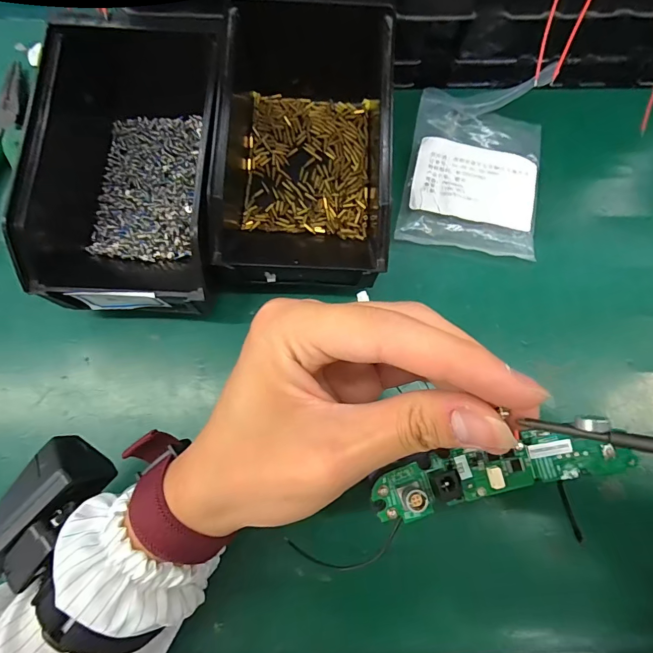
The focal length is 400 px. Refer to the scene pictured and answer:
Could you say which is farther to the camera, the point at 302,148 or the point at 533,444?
the point at 302,148

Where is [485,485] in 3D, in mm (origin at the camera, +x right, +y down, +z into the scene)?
(69, 69, 173)

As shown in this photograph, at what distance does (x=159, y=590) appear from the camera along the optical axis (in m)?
0.167

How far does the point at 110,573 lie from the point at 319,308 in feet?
0.449

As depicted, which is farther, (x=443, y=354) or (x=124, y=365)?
(x=124, y=365)

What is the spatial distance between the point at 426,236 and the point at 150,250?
0.628 ft

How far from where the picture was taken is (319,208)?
294 millimetres

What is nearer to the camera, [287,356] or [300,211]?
[287,356]

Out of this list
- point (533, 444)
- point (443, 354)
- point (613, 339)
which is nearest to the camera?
point (443, 354)

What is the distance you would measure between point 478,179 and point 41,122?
0.937 feet

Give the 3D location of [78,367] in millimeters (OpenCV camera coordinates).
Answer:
(-166, 27, 268)

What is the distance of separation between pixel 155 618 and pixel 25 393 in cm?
18.3

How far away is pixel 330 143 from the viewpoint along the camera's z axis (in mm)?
309

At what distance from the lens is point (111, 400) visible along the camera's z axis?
0.872ft

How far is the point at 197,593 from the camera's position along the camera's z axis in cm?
18.2

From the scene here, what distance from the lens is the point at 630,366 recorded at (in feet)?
0.906

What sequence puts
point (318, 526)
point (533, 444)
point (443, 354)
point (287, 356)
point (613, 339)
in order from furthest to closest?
point (613, 339) → point (318, 526) → point (533, 444) → point (287, 356) → point (443, 354)

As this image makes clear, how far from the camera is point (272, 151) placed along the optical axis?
0.304 meters

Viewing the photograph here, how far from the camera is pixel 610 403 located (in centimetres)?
26.9

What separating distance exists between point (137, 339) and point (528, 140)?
0.320 m

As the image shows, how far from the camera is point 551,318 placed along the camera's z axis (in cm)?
28.3

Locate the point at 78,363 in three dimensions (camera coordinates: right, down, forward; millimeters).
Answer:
(-166, 25, 268)

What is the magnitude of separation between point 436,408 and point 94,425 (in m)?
0.231
